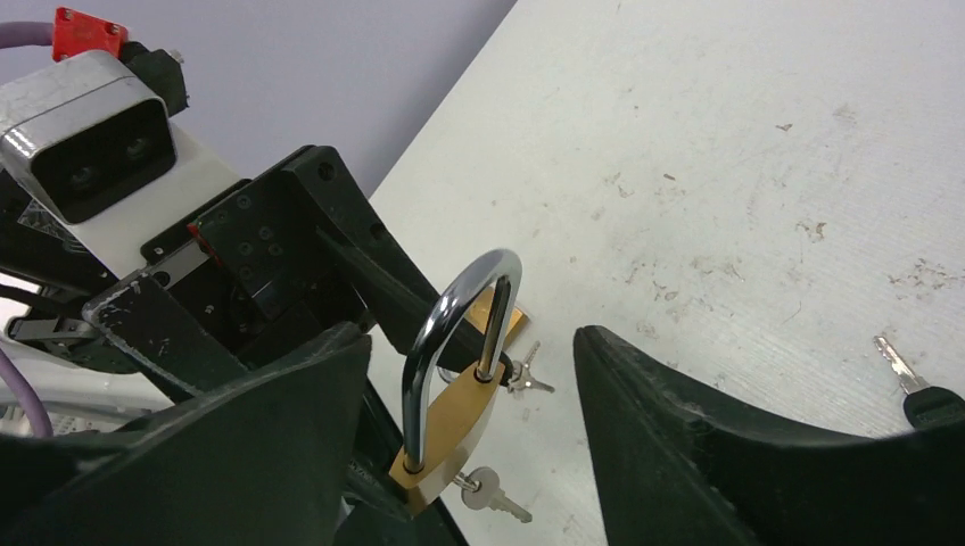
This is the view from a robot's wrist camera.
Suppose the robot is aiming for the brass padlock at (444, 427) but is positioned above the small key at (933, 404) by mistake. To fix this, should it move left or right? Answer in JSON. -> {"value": "left"}
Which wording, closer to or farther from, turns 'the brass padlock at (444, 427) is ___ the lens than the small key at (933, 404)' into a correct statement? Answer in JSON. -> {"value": "closer to"}
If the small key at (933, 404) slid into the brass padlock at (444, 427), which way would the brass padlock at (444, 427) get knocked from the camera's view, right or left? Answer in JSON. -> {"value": "left"}
